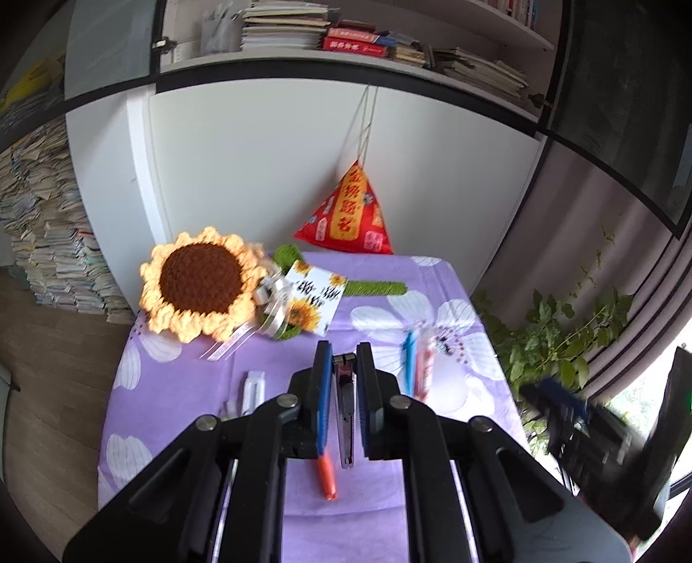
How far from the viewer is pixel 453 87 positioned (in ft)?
1.537

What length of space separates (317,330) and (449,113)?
1.846 ft

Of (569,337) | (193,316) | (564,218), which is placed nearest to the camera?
(193,316)

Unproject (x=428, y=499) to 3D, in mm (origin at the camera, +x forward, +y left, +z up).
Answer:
(42, -18, -47)

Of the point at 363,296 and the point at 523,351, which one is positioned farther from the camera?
the point at 523,351

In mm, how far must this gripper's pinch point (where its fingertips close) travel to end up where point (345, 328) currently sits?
255

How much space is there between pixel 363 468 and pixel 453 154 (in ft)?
2.220

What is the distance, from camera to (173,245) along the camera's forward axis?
1.203 ft

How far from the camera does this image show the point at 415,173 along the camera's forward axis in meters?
0.614

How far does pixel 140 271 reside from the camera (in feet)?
1.026

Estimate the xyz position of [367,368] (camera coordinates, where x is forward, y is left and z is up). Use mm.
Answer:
(100, -8, -33)

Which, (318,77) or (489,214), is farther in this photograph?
(489,214)

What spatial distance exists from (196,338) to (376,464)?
0.290m

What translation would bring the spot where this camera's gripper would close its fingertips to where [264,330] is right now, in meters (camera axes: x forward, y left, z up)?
(0.199, 0.108, -0.027)

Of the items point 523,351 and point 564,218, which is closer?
point 523,351

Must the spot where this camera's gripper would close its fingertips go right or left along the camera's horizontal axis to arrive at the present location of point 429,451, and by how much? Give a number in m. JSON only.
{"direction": "right", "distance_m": 0.021}

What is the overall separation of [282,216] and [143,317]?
0.424 meters

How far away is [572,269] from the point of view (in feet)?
1.841

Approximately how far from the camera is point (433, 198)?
67.2 cm

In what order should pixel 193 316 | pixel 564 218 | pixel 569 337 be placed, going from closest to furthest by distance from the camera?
1. pixel 193 316
2. pixel 569 337
3. pixel 564 218

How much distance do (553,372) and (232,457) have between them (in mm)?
752

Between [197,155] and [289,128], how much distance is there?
0.734 feet

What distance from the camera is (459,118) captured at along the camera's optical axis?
509 millimetres

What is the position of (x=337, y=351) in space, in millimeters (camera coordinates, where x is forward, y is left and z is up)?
(353, 13, -94)

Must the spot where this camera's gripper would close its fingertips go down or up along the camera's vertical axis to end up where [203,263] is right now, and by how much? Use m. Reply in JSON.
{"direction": "up", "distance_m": 0.061}

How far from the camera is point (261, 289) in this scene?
0.355 m

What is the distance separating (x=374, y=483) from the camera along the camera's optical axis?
23.3cm
